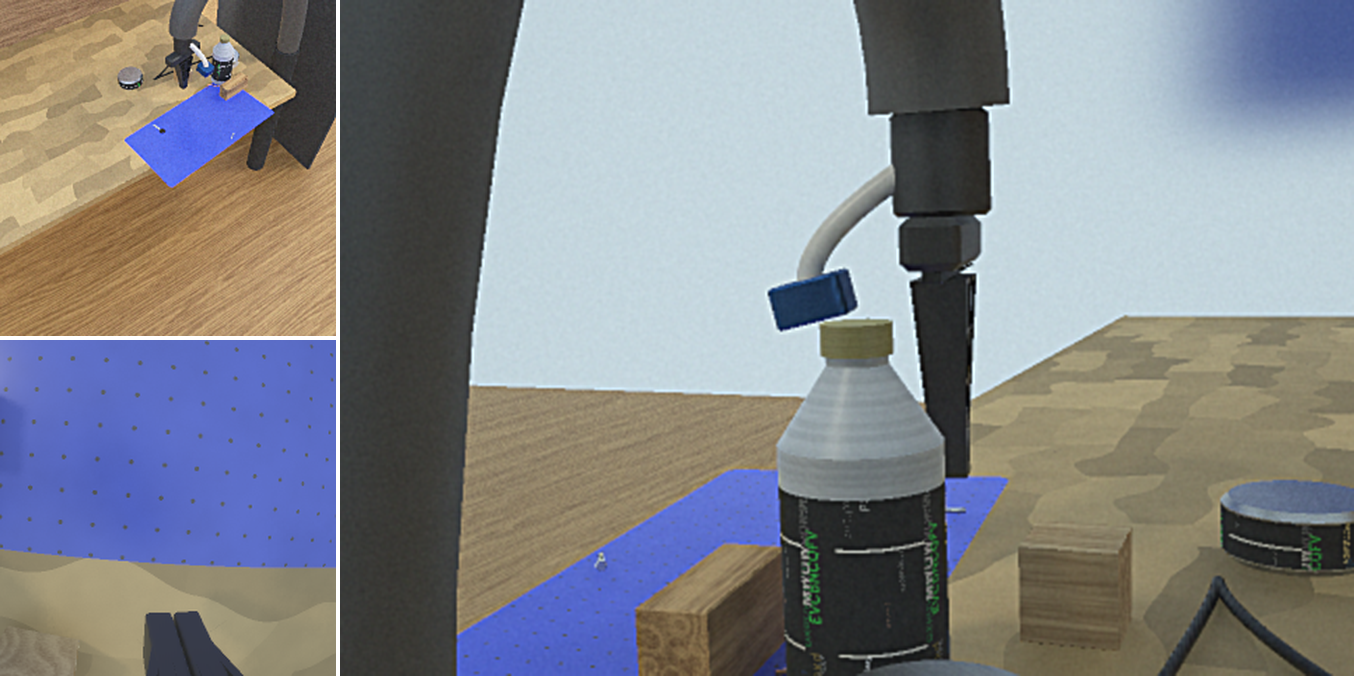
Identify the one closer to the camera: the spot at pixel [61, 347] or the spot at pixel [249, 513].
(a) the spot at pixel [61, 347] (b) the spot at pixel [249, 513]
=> a
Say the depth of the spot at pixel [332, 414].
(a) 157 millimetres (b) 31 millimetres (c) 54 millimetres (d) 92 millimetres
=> a
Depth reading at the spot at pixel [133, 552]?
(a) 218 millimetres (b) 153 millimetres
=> b
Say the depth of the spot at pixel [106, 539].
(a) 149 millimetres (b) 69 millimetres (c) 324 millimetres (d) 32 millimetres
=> a
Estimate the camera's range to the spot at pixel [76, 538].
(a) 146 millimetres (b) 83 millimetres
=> a
